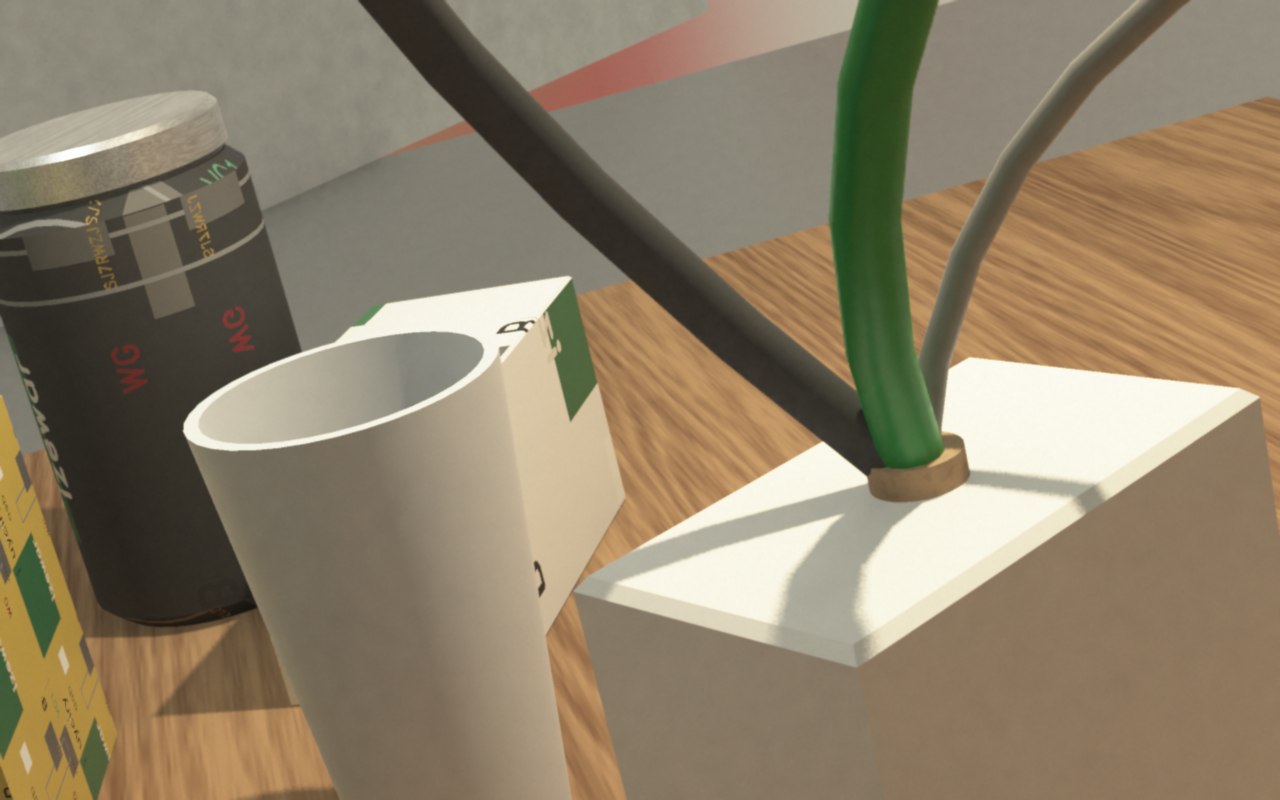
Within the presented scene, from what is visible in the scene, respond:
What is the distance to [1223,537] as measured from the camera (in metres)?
0.335

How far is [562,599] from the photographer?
585 mm

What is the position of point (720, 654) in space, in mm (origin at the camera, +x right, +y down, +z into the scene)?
(11, 36, 305)

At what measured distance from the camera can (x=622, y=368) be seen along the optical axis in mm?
770

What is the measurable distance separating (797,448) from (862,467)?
0.330 meters

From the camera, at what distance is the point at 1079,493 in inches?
12.37

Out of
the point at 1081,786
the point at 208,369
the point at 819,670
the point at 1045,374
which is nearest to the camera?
the point at 819,670

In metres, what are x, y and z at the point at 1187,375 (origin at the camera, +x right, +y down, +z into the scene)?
(0.162, -0.007, 0.642)

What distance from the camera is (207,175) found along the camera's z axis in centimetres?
60.5

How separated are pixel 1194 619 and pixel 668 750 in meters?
0.083

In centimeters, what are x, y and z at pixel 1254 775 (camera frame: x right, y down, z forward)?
(9.9, 6.0, 34.8)

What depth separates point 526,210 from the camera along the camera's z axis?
13.881 feet

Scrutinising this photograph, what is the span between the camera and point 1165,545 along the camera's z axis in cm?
32.6

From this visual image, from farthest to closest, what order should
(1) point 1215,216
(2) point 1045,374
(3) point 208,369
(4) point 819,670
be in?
(1) point 1215,216, (3) point 208,369, (2) point 1045,374, (4) point 819,670

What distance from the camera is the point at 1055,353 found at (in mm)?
685

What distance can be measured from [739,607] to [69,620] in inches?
11.68

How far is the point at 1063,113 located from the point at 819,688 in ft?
0.297

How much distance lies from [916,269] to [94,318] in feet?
1.071

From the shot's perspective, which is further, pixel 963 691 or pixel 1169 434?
pixel 1169 434

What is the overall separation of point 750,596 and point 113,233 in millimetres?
333

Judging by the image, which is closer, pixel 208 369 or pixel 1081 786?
pixel 1081 786

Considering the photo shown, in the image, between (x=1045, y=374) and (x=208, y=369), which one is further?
(x=208, y=369)

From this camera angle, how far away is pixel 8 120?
169.34 inches
